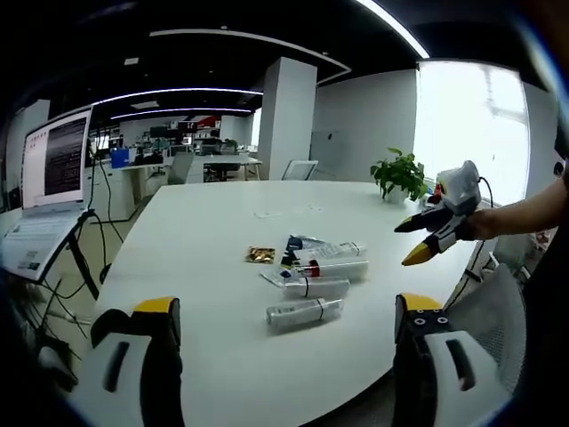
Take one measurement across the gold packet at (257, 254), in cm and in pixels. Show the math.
Actual span: about 6.5 cm
Opposite edges: (247, 254), (275, 256)
Span in pixels = sqrt((275 - 247)^2 + (256 - 254)^2) = 28 px
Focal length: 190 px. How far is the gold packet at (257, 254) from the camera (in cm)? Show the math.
Distance = focal length * actual span / span in pixels = 190 * 6.5 / 28 = 44.1 cm
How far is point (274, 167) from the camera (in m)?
3.06
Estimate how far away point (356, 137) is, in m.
3.03
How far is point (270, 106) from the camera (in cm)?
278.5
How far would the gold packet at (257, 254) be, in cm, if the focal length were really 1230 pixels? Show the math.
Distance = focal length * actual span / span in pixels = 1230 * 6.5 / 28 = 285.5 cm
